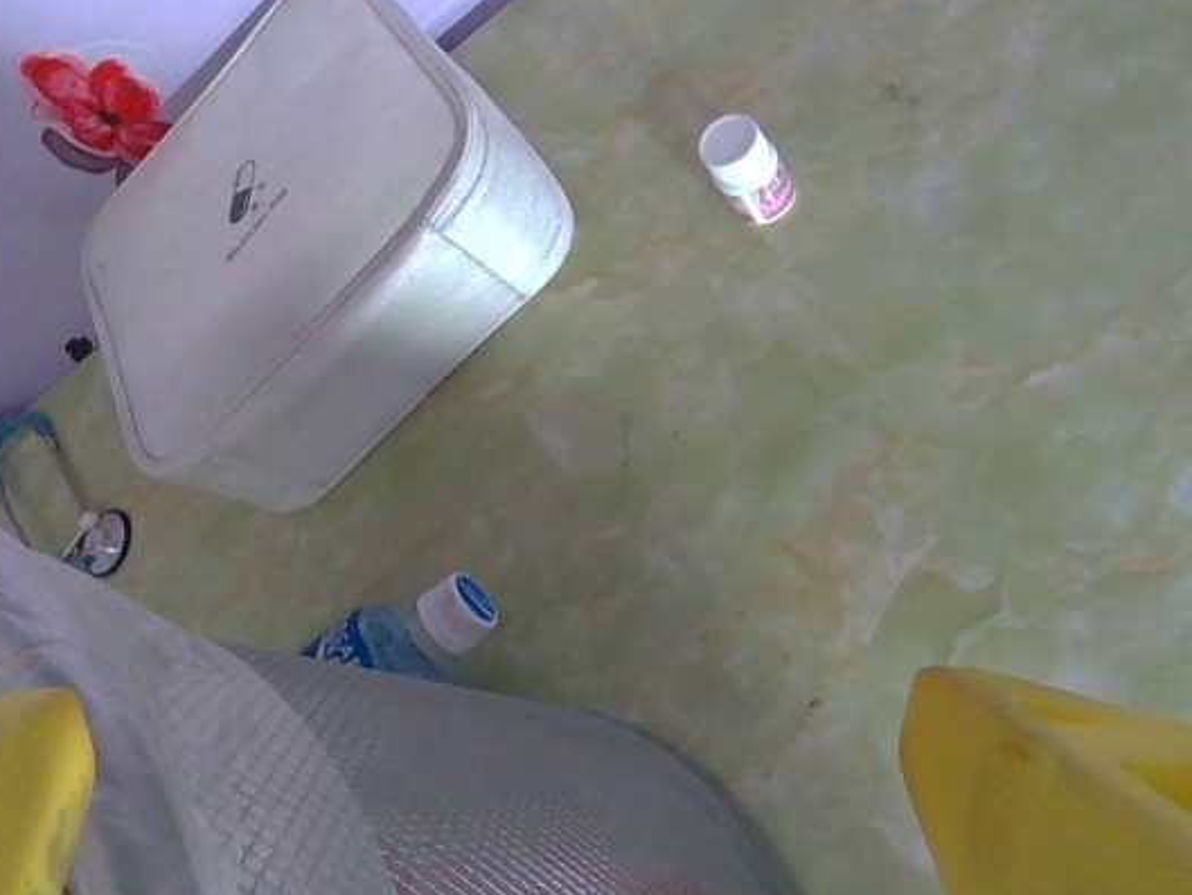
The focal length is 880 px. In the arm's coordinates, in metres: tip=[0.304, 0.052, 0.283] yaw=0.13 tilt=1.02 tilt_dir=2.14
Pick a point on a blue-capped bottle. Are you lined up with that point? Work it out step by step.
Blue-capped bottle: pixel (427, 623)
Where the gripper would land if lowered straight down: (956, 763)
Error right in the picture ≈ -0.188 m
Error up in the picture ≈ 0.063 m
Picture right, in the arm's axes = (cos(yaw), sin(yaw)) = (cos(0.13), sin(0.13)) = (0.992, 0.130)
Picture up, in the arm's axes = (-sin(yaw), cos(yaw)) = (-0.130, 0.992)
Move = error right × picture right + error up × picture up = -0.188 × (0.992, 0.130) + 0.063 × (-0.130, 0.992) = (-0.195, 0.038) m
Goal = tip + move = (0.304, 0.052) + (-0.195, 0.038) = (0.109, 0.090) m
Distance to move = √((-0.195)² + 0.038²) = 0.199 m
Lined up (within 0.02 m)? 0.199 ≥ 0.02, so no
